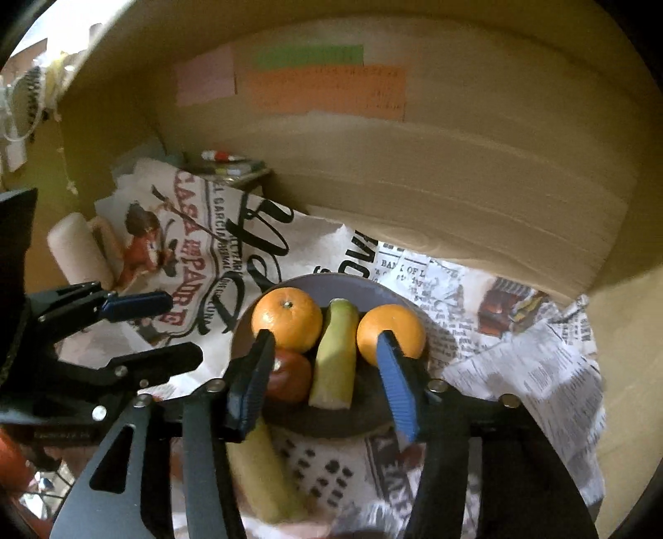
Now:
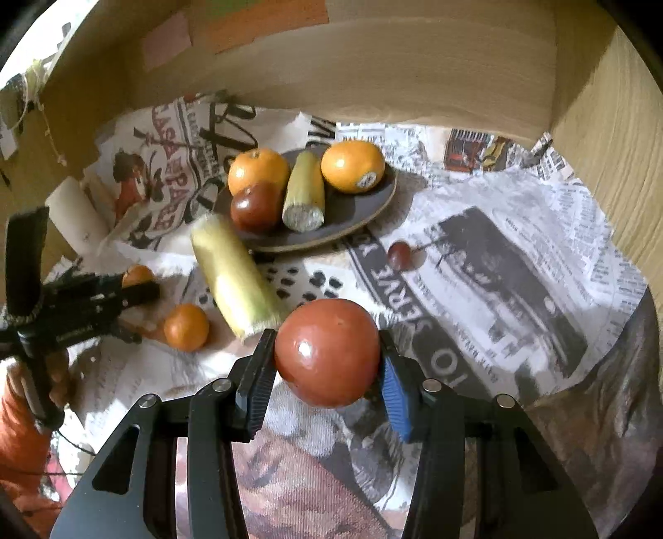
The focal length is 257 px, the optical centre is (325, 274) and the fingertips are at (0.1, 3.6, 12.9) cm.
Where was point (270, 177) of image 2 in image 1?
[302, 337]
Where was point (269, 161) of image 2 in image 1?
[303, 318]
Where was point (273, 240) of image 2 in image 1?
[296, 415]
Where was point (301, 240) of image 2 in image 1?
[323, 424]
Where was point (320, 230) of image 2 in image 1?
[343, 417]
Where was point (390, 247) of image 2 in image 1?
[404, 449]
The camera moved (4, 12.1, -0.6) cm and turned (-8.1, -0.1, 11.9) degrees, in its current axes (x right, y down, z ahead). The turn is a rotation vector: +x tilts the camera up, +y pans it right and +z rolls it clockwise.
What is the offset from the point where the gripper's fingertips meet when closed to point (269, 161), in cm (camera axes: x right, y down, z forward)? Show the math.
Same point in image 1: (303, 318)
Lens distortion: too large to triangulate
Estimated depth ≈ 22.9 cm
Right of the camera ≈ -5.4 cm
Down from the camera ≈ -11.1 cm
From the fingertips = (right, down, depth) − fingertips = (-5.4, -11.1, 22.9) − (0.1, 3.6, 12.9) = (-5.5, -14.7, 10.0) cm
Would the fingertips close on that exact spot? no
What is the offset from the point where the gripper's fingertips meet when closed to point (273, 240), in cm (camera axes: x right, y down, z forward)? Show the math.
Same point in image 1: (296, 415)
Lens distortion: too large to triangulate
Estimated depth ≈ 21.1 cm
Right of the camera = (x − centre x) × depth ÷ focal length = (273 − 325) × 21.1 ÷ 257 = -4.3 cm
Down from the camera = (y − centre y) × depth ÷ focal length = (240 − 274) × 21.1 ÷ 257 = -2.8 cm
From the fingertips = (right, down, depth) − fingertips = (-4.3, -2.8, 21.1) − (0.1, 3.6, 12.9) = (-4.4, -6.4, 8.2) cm
Would the fingertips close on that exact spot? no
